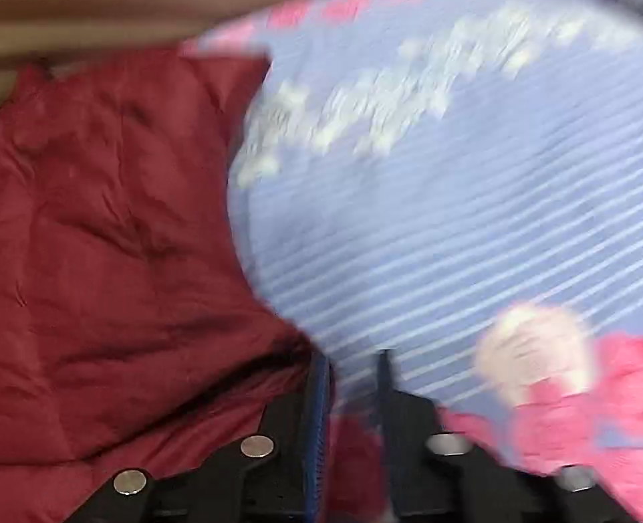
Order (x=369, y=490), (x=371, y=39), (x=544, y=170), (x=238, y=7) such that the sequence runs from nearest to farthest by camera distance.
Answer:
(x=369, y=490) < (x=544, y=170) < (x=371, y=39) < (x=238, y=7)

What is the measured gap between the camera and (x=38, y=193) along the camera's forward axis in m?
0.156

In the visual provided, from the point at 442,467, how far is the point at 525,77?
176mm

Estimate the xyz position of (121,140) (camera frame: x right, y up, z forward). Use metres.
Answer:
(-0.085, 0.051, 0.156)

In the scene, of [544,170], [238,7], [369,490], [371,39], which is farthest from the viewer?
[238,7]

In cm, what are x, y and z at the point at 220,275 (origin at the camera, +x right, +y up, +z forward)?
(-3.5, -0.5, 14.0)

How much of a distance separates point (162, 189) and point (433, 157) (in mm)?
106

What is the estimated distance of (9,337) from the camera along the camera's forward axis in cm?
13.3

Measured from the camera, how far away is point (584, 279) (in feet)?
0.397

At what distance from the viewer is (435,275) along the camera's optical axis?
136mm

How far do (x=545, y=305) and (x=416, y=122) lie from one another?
94 millimetres

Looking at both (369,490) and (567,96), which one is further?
(567,96)

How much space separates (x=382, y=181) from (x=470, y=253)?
45 millimetres

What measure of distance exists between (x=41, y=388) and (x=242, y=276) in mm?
90

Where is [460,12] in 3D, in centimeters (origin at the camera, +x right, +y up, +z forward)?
(8.0, 14.8, 20.3)

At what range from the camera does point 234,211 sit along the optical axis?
0.553ft

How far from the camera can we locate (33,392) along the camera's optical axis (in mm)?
123

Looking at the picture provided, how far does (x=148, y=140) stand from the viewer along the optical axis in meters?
0.155

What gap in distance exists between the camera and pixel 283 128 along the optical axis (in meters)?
0.184

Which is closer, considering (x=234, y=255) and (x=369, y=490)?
(x=369, y=490)

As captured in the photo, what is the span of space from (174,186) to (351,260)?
0.237ft

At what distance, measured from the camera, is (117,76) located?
17.4 centimetres

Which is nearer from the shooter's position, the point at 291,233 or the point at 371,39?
the point at 291,233
